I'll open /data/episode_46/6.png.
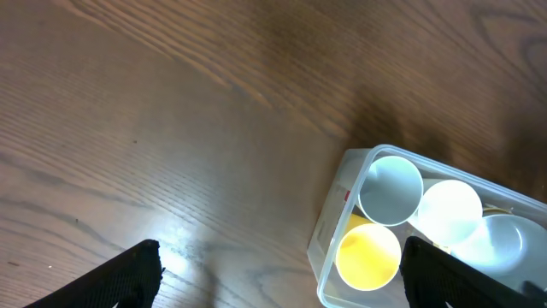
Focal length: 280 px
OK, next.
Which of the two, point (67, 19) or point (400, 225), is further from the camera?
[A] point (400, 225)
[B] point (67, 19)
A

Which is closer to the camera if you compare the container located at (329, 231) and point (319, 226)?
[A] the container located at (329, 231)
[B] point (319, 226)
A

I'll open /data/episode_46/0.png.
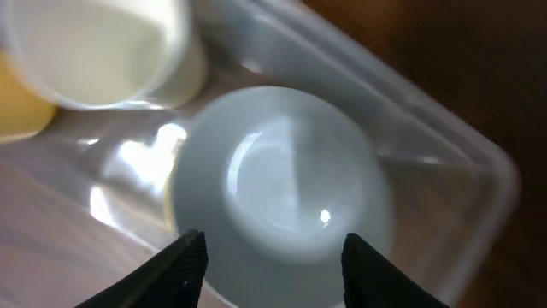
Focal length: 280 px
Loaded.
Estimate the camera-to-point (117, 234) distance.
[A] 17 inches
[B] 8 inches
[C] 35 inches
B

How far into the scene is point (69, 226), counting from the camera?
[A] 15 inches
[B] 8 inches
B

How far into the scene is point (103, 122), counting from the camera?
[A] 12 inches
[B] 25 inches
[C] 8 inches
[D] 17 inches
C

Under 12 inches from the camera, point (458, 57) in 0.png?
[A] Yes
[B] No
A

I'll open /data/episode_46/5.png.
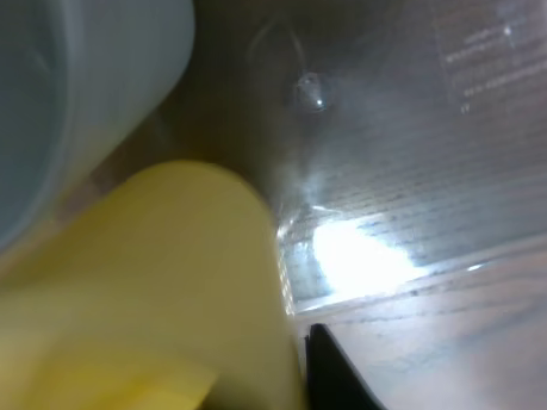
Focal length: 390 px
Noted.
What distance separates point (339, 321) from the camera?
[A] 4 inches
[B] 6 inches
B

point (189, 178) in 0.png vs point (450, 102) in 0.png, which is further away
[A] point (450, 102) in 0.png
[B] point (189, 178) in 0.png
A

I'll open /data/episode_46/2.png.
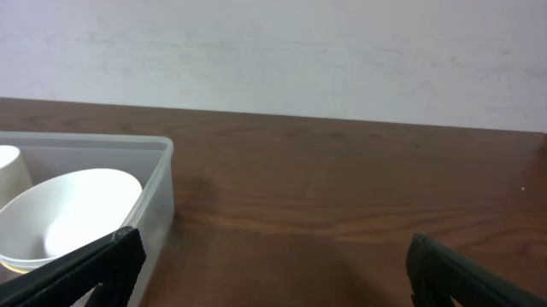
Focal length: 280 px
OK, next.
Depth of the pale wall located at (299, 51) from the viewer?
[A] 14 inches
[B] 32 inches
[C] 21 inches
C

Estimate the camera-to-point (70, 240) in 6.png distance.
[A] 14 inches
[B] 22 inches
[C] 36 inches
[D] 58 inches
A

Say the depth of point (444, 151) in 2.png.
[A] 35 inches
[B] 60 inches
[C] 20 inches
C

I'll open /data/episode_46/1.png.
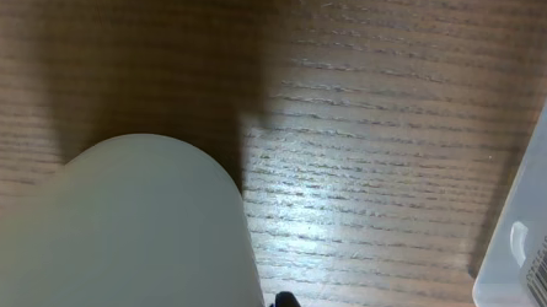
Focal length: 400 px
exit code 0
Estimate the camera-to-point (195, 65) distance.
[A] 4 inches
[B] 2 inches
A

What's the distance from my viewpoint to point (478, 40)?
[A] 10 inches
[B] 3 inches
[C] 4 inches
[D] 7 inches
C

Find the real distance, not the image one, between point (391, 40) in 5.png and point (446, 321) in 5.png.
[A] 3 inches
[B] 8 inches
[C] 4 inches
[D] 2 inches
C

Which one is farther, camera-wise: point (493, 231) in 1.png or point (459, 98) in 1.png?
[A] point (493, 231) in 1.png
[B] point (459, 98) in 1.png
A

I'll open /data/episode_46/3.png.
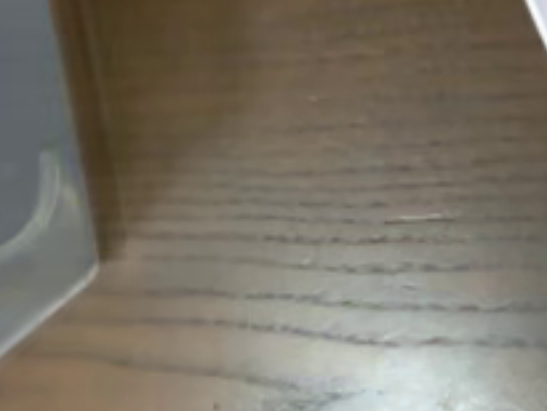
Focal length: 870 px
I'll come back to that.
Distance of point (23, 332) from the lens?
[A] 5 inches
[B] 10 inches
B

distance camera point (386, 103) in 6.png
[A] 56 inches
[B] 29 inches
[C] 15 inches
C

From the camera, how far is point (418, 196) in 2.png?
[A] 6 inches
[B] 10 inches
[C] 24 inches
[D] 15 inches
D

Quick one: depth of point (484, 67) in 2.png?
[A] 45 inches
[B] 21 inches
B

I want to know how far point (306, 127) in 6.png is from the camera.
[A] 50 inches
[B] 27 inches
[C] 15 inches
C

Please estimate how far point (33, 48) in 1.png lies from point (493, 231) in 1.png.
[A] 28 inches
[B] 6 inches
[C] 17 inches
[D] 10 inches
B

